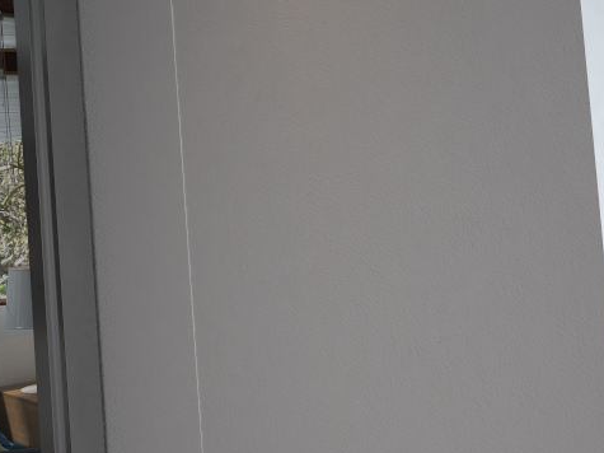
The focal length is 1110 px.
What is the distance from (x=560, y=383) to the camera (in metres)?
0.83

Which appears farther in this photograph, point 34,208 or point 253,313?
point 34,208

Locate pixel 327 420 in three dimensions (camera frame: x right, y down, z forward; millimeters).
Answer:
(22, 177, 1048)

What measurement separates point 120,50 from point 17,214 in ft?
15.0

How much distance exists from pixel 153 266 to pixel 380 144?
1.39ft

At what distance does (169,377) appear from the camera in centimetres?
127

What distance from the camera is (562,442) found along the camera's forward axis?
831 mm

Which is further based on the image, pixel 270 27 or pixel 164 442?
pixel 164 442

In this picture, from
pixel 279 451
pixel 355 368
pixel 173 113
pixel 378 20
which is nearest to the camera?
pixel 378 20

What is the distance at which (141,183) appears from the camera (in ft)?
4.25

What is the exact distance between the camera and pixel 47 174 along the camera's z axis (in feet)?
4.55

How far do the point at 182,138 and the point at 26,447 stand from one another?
4184mm

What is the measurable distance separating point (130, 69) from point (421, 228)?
1.68 ft

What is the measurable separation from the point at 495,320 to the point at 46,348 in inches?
28.1

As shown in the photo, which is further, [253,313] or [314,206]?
[253,313]

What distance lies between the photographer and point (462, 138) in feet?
2.90

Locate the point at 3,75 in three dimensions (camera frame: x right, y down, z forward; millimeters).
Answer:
(-1547, -778, 5606)

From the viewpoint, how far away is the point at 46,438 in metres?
1.42

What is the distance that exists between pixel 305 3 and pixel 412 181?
21 centimetres

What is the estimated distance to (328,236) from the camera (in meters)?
1.02

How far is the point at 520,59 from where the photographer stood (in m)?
0.83

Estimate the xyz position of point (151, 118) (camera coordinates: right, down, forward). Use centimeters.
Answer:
(-17, -12, 126)

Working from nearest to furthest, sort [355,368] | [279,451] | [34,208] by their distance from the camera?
[355,368] → [279,451] → [34,208]
